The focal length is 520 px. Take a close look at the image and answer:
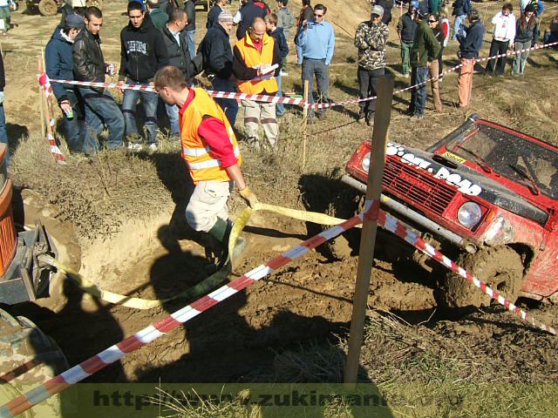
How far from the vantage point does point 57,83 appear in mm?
6574

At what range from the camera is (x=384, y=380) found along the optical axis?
11.2 ft

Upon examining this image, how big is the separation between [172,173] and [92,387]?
3037mm

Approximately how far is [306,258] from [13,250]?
3.12 meters

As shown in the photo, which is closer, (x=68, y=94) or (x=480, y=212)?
(x=480, y=212)

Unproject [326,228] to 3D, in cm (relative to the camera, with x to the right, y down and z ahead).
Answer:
(55, 23, 598)

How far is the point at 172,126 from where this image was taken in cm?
756

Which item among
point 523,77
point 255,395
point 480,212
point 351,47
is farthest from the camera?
point 351,47

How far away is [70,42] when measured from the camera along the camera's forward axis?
21.5 feet

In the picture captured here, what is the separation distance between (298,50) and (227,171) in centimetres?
951

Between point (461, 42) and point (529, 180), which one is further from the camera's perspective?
point (461, 42)

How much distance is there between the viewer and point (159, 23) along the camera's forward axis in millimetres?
9000

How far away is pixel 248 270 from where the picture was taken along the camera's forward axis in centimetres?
561

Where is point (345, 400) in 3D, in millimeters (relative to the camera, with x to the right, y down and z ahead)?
(414, 1187, 3207)

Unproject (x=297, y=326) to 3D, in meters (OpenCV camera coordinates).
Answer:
(0.17, 1.07, 4.70)

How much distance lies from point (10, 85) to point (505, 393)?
1070cm

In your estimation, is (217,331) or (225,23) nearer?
(217,331)

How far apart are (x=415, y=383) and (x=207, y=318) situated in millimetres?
2115

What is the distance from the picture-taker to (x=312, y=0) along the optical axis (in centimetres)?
2162

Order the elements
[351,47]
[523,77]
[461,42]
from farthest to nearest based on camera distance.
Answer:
[351,47] → [523,77] → [461,42]

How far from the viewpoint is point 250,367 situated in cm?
424

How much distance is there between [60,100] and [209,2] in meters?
13.6

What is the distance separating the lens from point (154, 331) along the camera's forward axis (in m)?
2.70
